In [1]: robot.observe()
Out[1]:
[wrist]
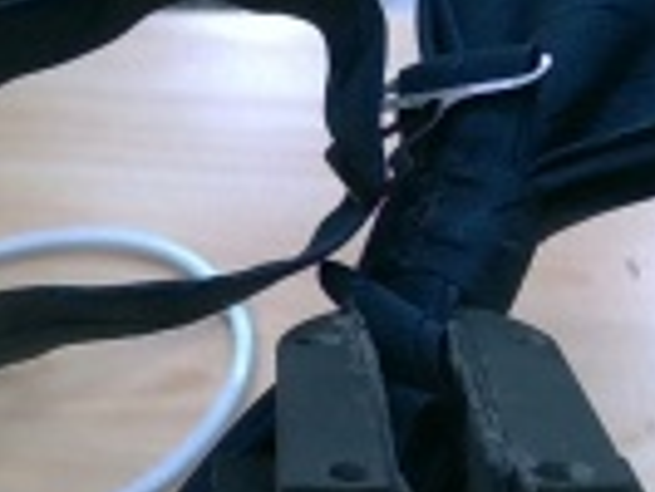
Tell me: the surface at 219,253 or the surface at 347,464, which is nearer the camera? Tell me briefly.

The surface at 347,464 is nearer the lens.

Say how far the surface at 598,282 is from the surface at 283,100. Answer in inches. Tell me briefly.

I get 6.5 inches.

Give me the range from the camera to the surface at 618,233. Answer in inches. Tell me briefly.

It's about 12.6 inches away.

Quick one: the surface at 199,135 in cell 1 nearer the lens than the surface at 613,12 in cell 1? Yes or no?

No

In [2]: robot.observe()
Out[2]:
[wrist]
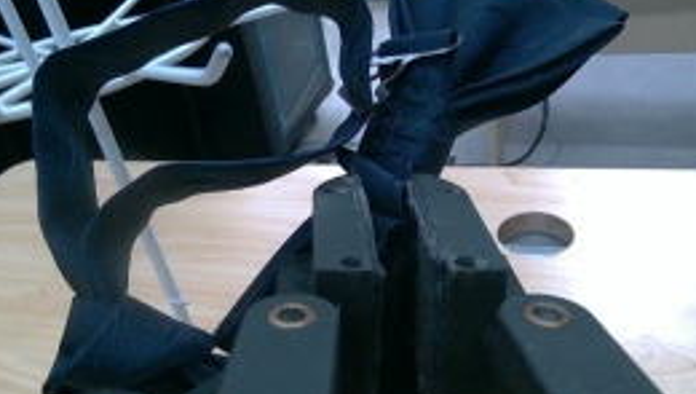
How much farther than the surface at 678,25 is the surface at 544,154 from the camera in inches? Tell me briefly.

Depth difference is 13.9 inches.

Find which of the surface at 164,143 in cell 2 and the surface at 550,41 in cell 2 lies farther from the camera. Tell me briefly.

the surface at 164,143 in cell 2

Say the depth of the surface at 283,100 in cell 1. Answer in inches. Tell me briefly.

About 16.6 inches from the camera.

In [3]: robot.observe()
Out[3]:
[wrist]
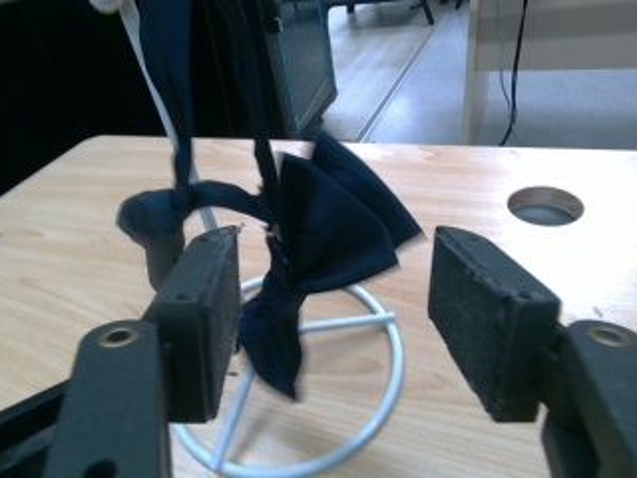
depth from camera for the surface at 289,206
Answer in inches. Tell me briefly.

Roughly 5.4 inches from the viewpoint.

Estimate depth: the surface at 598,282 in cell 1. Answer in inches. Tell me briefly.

Approximately 11.9 inches.

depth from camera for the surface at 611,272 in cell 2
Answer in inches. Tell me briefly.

Around 13.9 inches.

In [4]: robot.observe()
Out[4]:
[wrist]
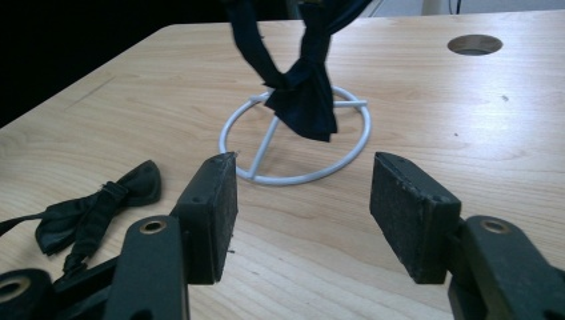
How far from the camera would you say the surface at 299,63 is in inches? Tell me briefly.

6.6 inches from the camera.

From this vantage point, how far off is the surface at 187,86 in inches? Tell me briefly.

It's roughly 14.6 inches from the lens.

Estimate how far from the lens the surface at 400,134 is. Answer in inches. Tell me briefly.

Its depth is about 9.1 inches.

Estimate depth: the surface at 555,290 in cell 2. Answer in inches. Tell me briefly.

The depth is 13.6 inches.

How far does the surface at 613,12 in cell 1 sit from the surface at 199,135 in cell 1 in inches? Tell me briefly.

Estimated: 10.9 inches.

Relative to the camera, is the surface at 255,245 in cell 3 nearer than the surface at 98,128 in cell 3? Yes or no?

Yes

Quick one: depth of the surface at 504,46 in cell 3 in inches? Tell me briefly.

Its depth is about 48.8 inches.

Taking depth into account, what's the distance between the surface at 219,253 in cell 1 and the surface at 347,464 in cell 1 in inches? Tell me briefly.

Estimated: 10.3 inches.

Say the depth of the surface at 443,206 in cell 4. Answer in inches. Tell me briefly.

That's 2.7 inches.

